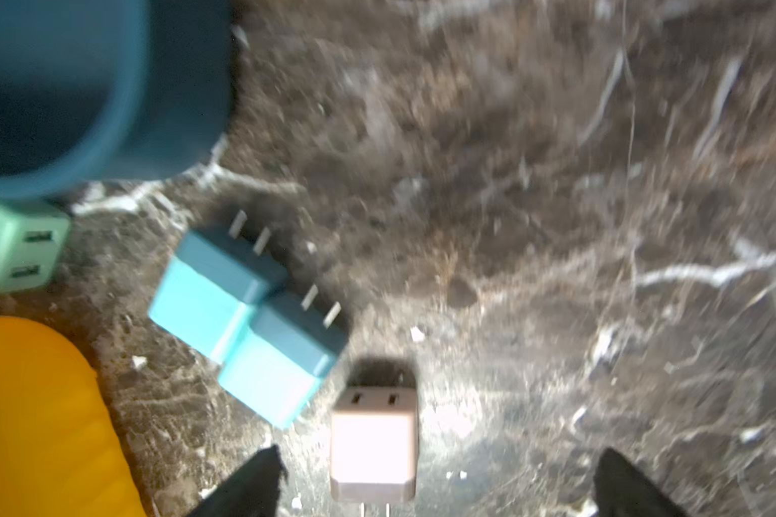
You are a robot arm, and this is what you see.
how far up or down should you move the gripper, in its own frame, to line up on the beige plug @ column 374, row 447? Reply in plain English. In the gripper's frame, the vertical correction needed to align with the beige plug @ column 374, row 447 is 5cm down.
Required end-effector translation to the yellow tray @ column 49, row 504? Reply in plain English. Along the gripper's own axes, the yellow tray is offset from the fingertips by 17cm to the left, 6cm down and 2cm forward.
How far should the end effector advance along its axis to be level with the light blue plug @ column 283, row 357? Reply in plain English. The approach-axis offset between the TCP and the light blue plug @ column 283, row 357 is 6cm.
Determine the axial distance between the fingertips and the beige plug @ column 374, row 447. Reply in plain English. The fingertips would draw level with the beige plug @ column 374, row 447 after a forward move of 5cm.
